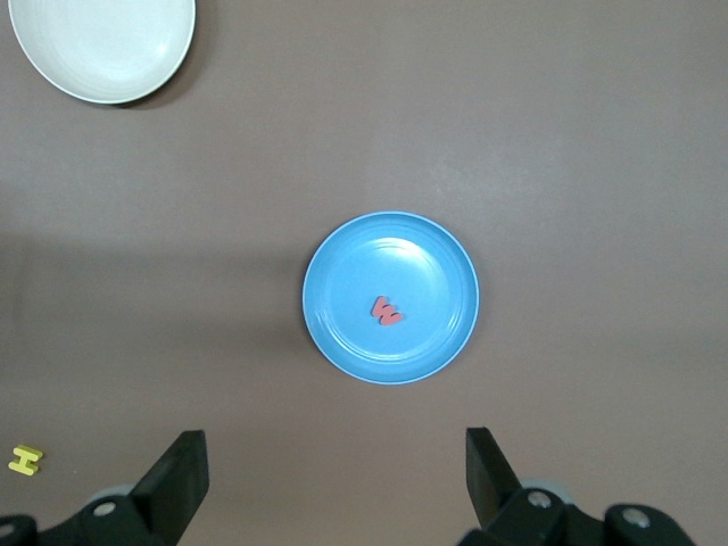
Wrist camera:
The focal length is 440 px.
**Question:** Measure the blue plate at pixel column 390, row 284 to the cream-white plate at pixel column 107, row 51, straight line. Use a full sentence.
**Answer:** Between the blue plate at pixel column 390, row 284 and the cream-white plate at pixel column 107, row 51, the distance is 41.1 centimetres.

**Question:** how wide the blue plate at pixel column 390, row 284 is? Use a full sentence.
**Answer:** The blue plate at pixel column 390, row 284 measures 19.7 centimetres across.

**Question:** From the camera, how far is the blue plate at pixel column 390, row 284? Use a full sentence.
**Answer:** The camera is separated from the blue plate at pixel column 390, row 284 by 51.0 centimetres.

